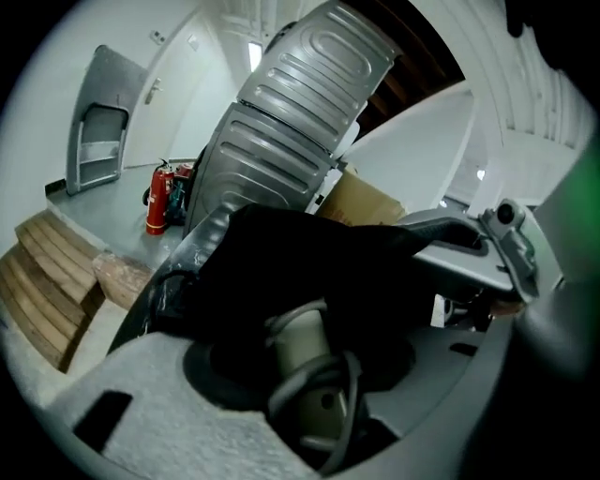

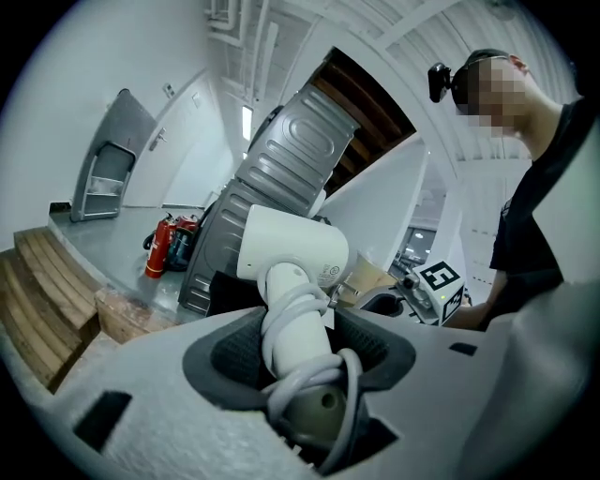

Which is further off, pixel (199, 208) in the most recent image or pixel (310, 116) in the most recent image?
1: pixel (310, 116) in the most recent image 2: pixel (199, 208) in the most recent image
2
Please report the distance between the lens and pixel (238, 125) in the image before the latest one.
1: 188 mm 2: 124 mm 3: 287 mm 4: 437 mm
4
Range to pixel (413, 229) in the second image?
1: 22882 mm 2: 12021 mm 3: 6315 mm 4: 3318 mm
3
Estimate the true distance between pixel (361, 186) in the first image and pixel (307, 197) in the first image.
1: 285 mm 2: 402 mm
1
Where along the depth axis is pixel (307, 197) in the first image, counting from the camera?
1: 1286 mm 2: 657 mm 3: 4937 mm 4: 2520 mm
2
